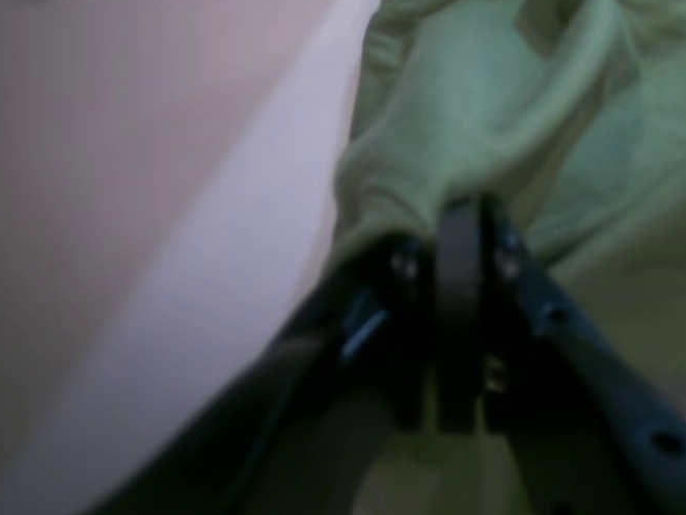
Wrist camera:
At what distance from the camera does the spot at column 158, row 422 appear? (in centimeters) 23.7
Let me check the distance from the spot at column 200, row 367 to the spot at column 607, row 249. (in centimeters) 16.3
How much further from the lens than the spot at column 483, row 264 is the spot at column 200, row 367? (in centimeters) 13.7
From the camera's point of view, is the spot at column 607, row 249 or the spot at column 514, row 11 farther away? spot at column 514, row 11
